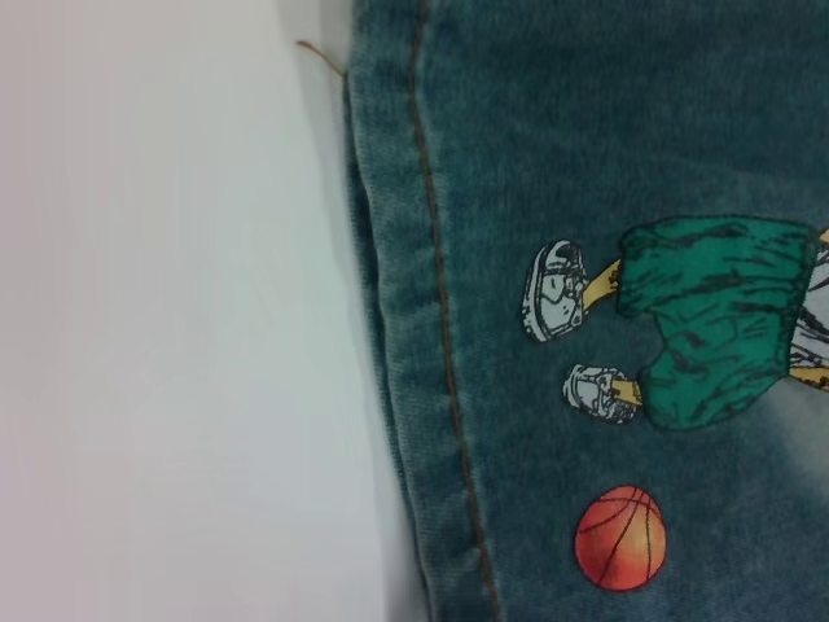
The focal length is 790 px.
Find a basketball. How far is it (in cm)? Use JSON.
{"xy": [621, 537], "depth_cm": 20.4}
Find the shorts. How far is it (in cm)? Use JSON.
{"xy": [434, 325], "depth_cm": 18.4}
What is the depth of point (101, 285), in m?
0.163
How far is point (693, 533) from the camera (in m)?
0.212
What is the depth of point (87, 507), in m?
0.164
